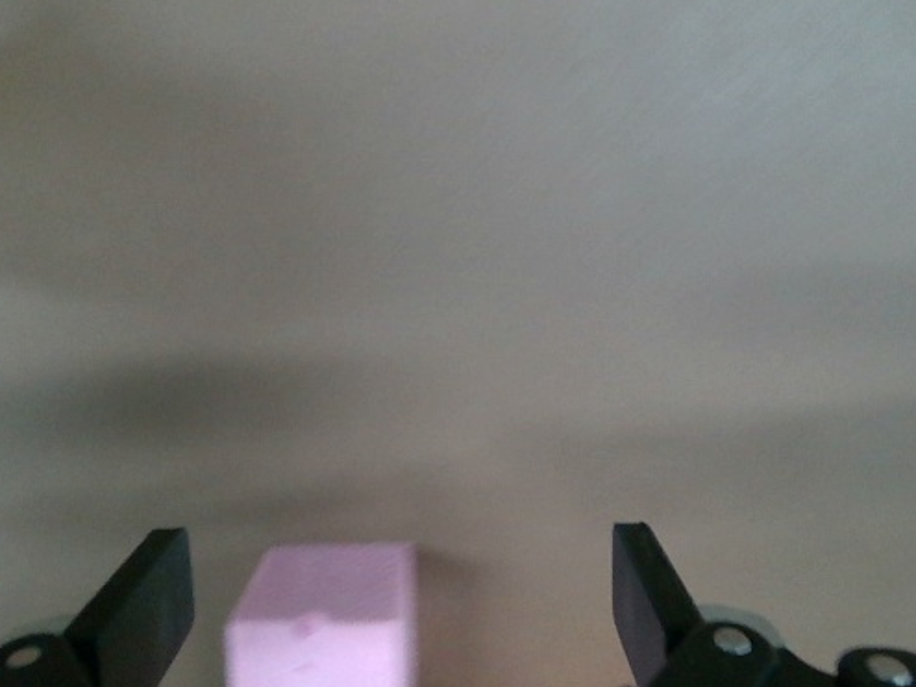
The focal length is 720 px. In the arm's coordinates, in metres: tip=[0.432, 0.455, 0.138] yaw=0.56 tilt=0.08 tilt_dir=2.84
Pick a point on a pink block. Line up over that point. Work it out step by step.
Pink block: pixel (321, 626)
Spot straight below the gripper: (439, 397)
Offset right in the image ≈ -0.039 m
Offset up in the image ≈ -0.069 m
Image right, in the arm's axes = (cos(yaw), sin(yaw)) = (cos(0.56), sin(0.56)) = (0.847, 0.531)
Image up, in the arm's axes = (-sin(yaw), cos(yaw)) = (-0.531, 0.847)
Move = offset right · image right + offset up · image up = -0.039 · (0.847, 0.531) + (-0.069) · (-0.531, 0.847) = (0.004, -0.079) m
Goal = tip + move = (0.432, 0.455) + (0.004, -0.079) = (0.436, 0.376) m
Length of the move = √(0.004² + (-0.079)²) = 0.079 m
Lined up to begin with (within 0.02 m)? 0.079 ≥ 0.02, so no
